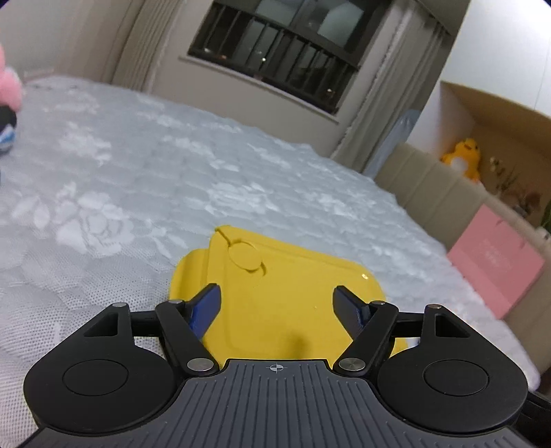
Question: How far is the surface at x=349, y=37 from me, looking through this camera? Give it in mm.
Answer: approximately 1784 millimeters

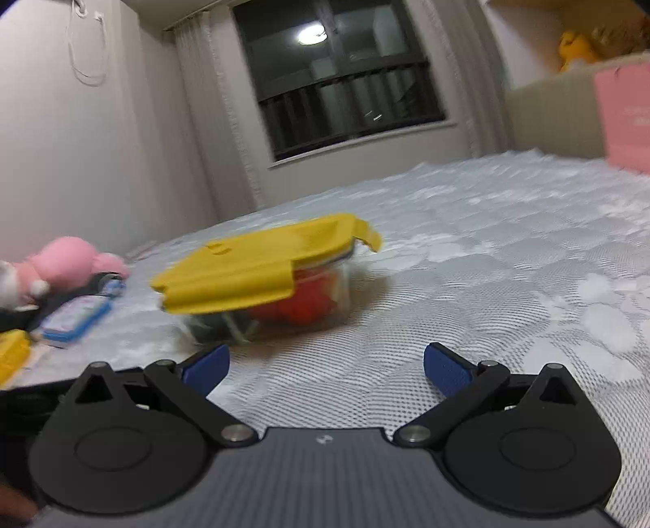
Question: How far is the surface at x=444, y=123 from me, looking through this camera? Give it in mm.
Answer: approximately 1919 millimeters

